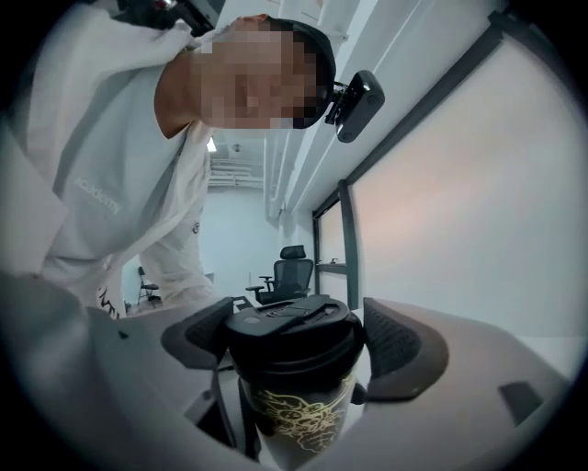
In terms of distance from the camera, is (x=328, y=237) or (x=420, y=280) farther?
(x=328, y=237)

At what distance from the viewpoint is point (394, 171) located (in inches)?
32.44

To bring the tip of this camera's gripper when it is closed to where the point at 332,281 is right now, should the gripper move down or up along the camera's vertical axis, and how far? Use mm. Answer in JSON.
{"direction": "down", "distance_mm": 561}

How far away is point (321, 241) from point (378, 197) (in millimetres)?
1195

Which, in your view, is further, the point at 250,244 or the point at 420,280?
the point at 250,244

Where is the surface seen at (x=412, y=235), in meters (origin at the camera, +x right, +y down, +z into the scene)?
(0.720, 0.022, 0.696)

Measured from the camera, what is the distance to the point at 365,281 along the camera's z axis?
110.2 cm

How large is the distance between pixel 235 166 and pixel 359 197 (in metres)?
2.740

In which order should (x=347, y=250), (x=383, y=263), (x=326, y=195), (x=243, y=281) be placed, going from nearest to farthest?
(x=383, y=263) → (x=347, y=250) → (x=326, y=195) → (x=243, y=281)

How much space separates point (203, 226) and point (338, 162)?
3181 mm

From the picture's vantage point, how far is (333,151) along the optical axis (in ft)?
3.379

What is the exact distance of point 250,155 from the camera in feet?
8.551

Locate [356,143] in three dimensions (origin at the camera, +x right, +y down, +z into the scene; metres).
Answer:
(0.478, -0.687, 0.923)

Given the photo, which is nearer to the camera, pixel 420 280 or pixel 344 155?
pixel 420 280

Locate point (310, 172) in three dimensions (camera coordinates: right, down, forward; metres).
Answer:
(0.199, -0.720, 1.590)

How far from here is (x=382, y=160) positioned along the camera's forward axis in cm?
93.3

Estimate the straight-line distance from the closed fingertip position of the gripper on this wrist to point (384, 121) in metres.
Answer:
1.152

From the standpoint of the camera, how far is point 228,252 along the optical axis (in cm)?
298.7

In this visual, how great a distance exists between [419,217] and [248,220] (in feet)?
10.378

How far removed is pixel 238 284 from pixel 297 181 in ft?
8.223

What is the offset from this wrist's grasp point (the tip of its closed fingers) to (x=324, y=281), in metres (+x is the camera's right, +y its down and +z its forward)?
(0.431, 0.629, 1.758)

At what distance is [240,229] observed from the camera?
314.4cm

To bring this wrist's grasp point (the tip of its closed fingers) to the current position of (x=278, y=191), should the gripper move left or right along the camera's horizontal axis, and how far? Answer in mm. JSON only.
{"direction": "left", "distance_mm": 228}

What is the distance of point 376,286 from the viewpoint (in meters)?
0.969

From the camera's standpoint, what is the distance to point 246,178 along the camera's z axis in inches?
114.72

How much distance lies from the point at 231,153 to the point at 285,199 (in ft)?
5.015

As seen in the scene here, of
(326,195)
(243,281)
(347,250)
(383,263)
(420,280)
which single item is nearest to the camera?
(420,280)
